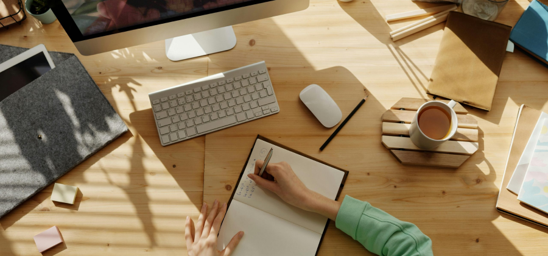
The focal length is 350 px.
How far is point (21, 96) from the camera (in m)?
0.788
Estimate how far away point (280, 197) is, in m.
0.736
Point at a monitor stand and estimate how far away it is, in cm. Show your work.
Pixel: (200, 44)
Opposite edges: (165, 51), (235, 36)
Size in pixels = sqrt((235 - 165)^2 + (51 - 36)^2) = 72 px
Physical size ≈ 17.3 cm
Distance from the camera = focal length * physical size / size in pixels = 350 * 17.3 / 72 = 84.1 cm
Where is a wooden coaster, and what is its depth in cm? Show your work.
Pixel: (430, 156)
Opposite edges: (383, 127), (477, 146)
Size in pixels = sqrt((477 - 383)^2 + (146 - 127)^2) = 96 px
Physical size ≈ 20.8 cm
Distance from the camera = focal length * physical size / size in pixels = 350 * 20.8 / 96 = 75.8 cm
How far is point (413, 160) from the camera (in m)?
0.758
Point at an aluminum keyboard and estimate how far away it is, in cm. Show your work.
Pixel: (213, 103)
Opposite edges: (156, 120), (271, 86)
Size in pixels = sqrt((271 - 156)^2 + (120 - 86)^2) = 120 px
Physical size ≈ 27.3 cm
Distance from the camera = focal length * physical size / size in pixels = 350 * 27.3 / 120 = 79.6 cm
